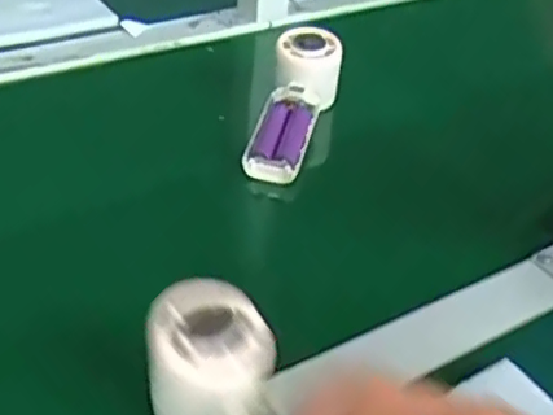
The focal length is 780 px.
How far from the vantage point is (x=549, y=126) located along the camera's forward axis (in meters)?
0.846

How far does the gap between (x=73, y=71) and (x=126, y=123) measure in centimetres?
7.1

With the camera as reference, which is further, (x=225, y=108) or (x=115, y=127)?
(x=225, y=108)

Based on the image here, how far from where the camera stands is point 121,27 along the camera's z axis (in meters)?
0.755

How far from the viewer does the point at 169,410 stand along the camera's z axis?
40.2 centimetres

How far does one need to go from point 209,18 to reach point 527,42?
346 millimetres

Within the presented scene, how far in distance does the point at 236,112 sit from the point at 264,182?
258mm

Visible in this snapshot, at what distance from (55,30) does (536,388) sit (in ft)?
1.774

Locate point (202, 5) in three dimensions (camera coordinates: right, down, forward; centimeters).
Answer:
(-8.4, -23.0, 88.8)

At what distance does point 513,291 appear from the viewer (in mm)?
523

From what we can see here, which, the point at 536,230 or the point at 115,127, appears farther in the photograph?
the point at 115,127

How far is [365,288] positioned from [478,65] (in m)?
0.308

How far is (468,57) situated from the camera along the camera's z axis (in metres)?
0.879

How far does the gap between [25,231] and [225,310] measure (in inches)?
13.03

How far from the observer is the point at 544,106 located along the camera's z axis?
844mm

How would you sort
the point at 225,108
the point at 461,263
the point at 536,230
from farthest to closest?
the point at 225,108
the point at 461,263
the point at 536,230

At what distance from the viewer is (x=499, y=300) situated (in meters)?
0.527

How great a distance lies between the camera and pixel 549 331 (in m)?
0.468

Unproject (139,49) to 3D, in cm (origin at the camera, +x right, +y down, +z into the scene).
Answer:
(-13.1, -15.0, 74.4)

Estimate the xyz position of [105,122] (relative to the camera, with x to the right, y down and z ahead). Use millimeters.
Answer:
(-157, -78, 716)

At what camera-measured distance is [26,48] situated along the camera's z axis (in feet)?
2.358

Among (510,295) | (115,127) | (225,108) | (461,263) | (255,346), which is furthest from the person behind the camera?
(225,108)

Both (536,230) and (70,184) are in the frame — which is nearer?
(536,230)
